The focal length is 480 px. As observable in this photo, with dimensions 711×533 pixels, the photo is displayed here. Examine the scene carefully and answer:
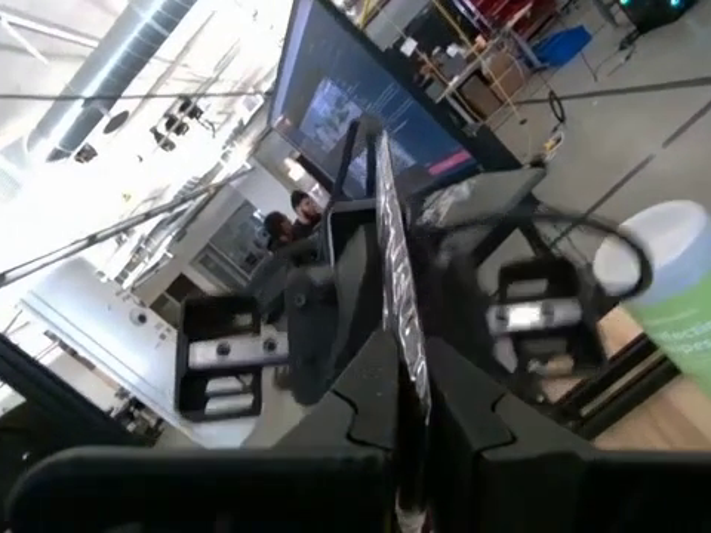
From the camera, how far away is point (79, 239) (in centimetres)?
396.9

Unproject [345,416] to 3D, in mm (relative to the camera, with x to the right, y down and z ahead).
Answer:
(-1, 21, 66)

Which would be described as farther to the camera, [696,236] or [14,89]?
[14,89]

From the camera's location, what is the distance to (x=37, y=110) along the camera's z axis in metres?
3.46

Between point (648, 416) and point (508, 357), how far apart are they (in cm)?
46.3

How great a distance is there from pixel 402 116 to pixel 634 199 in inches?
86.45

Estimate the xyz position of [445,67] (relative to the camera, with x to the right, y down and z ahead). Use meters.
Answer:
(0.908, -2.018, 4.863)

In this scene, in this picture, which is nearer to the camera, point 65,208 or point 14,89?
point 14,89

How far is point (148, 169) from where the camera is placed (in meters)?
4.45

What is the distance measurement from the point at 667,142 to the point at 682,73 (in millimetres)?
846

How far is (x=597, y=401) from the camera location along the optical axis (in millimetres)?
623

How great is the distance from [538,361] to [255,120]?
4.89 m

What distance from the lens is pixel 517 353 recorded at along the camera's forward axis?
0.708 ft

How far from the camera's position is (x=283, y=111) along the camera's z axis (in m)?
1.23

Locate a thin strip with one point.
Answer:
(396, 298)

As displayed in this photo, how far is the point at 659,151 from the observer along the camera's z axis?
2674 millimetres

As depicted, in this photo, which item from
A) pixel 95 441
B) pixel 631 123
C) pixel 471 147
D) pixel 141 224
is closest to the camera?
pixel 95 441

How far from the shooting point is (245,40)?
15.362 ft
